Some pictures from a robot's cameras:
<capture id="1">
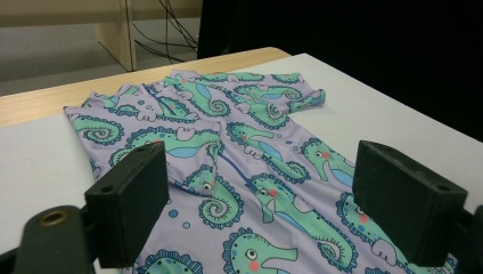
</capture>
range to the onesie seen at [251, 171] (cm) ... 26.9
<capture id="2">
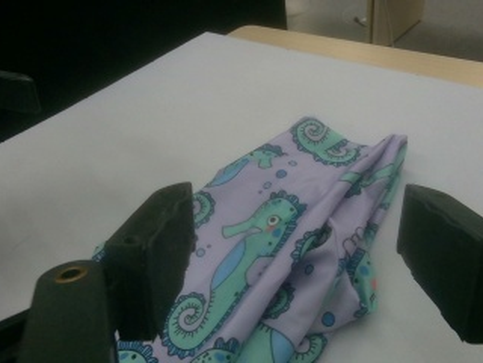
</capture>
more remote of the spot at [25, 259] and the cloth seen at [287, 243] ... spot at [25, 259]
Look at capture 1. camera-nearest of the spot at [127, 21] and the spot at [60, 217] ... spot at [60, 217]
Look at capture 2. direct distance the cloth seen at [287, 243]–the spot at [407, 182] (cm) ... 13.4
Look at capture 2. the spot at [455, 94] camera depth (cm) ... 32.4
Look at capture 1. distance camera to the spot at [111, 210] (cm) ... 6.6
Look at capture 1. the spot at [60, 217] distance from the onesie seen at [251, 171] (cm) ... 21.4
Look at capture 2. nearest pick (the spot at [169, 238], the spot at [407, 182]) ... spot at [169, 238]
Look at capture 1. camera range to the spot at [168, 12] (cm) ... 159.6
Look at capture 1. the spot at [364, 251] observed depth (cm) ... 22.4
